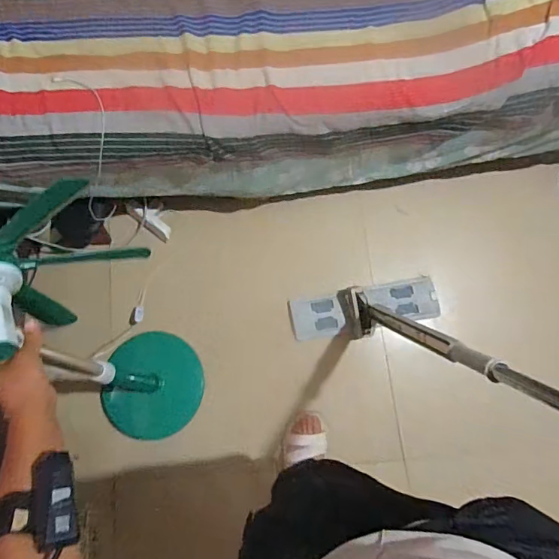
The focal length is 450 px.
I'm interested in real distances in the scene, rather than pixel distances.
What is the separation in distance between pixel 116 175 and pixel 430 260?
40.82 inches

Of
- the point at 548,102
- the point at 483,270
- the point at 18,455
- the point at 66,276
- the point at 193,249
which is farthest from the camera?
the point at 483,270

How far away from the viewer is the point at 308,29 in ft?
3.411

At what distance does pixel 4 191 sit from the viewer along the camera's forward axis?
3.463 feet

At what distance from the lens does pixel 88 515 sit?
123.6 cm

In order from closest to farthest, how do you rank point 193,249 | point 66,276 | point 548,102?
point 548,102, point 66,276, point 193,249

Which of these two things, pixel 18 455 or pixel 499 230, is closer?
pixel 18 455

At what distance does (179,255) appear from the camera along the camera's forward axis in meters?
1.406

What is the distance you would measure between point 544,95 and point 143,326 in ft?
3.879

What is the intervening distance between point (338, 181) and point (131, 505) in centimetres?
108.1

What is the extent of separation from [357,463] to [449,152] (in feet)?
2.876

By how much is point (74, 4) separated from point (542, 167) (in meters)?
1.413

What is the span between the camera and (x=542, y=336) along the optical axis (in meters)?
1.707

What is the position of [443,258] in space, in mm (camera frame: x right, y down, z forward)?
(537, -79, 1585)

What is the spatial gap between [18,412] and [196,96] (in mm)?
751

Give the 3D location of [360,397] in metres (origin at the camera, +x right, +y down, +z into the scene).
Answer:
(0.218, 0.325, 1.359)

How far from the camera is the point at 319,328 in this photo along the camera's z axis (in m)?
1.352

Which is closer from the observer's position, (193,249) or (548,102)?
(548,102)

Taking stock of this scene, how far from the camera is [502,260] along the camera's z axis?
1.616 m

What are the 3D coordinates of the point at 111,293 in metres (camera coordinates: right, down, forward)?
(-0.523, 0.041, 1.342)

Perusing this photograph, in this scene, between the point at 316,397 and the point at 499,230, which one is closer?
the point at 316,397

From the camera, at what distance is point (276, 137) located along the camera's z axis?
1041 mm

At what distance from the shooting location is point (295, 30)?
103.8 cm
